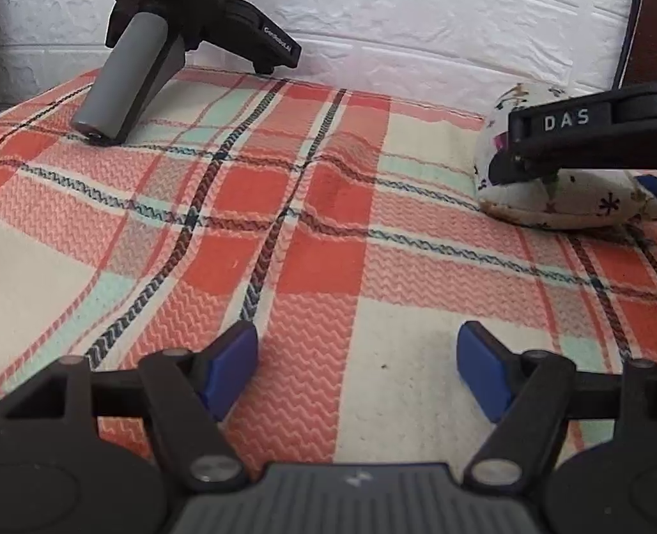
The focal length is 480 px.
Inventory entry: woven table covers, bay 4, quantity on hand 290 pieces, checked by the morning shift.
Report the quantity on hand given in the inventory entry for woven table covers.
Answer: The quantity on hand is 290 pieces.
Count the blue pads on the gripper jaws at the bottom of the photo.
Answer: two
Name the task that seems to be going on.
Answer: handling a patterned fabric item
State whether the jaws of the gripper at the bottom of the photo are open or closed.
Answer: open
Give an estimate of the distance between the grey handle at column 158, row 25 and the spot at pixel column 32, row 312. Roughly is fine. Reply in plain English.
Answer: Looks like 20 cm.
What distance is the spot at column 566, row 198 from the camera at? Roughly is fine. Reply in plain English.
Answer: Somewhere near 21 cm.
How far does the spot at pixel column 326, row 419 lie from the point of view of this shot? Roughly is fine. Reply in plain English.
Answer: Roughly 13 cm from the viewpoint.
